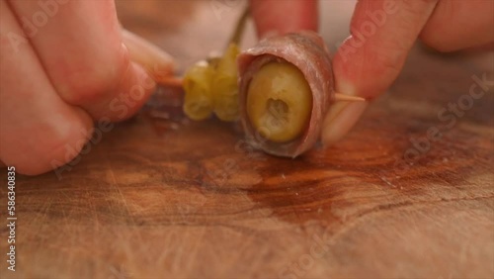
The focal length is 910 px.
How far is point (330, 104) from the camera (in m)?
0.224
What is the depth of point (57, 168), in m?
0.219
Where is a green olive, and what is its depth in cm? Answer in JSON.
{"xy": [279, 102], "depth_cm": 21.9}
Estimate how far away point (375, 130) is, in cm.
24.3
